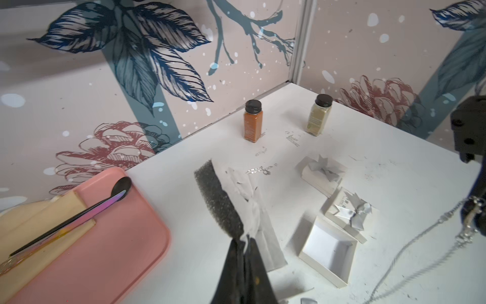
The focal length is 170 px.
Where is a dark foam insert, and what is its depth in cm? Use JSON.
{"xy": [218, 200], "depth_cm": 9.0}
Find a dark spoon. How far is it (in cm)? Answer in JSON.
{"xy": [79, 215], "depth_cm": 34.2}
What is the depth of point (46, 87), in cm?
30.1
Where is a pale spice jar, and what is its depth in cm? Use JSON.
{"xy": [318, 116], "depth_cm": 47.0}
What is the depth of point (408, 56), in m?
0.49
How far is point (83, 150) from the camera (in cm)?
38.0
